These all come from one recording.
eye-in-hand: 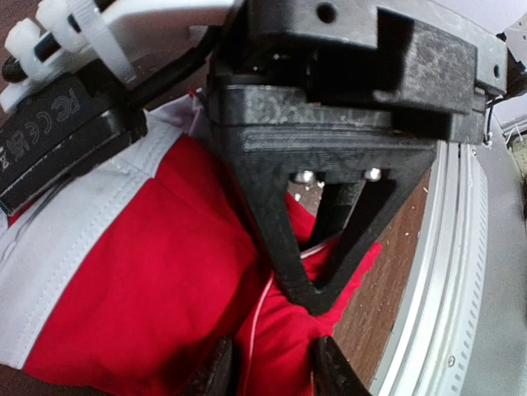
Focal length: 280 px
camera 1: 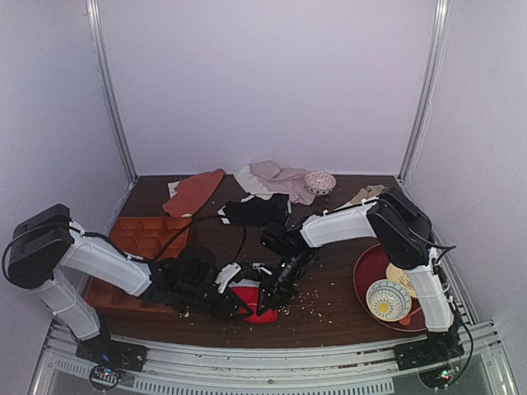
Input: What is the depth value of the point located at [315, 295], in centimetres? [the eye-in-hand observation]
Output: 10.0
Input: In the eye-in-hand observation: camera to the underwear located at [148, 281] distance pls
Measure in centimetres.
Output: 8.2
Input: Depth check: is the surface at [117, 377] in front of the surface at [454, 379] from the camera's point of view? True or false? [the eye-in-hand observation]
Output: true
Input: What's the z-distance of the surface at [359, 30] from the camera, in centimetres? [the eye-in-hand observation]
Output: 3.4
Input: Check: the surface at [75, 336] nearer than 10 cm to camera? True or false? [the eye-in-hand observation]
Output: true
